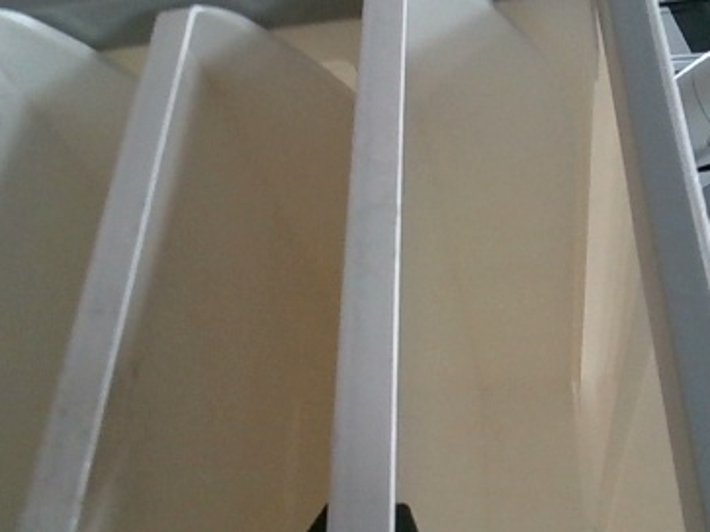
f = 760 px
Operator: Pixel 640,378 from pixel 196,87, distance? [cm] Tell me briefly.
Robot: Measured in 3D, the distance from pixel 640,378 to pixel 196,87 is 14.8 cm.
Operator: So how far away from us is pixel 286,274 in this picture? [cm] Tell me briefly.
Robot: From the lens, pixel 286,274 is about 27.4 cm away.
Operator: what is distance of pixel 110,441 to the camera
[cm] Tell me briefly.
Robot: The depth of pixel 110,441 is 16.8 cm.
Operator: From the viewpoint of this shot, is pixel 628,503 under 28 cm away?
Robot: yes
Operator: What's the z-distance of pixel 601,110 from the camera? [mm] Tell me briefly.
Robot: In this image, the depth of pixel 601,110 is roughly 235 mm.
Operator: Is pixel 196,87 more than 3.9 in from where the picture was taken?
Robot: yes
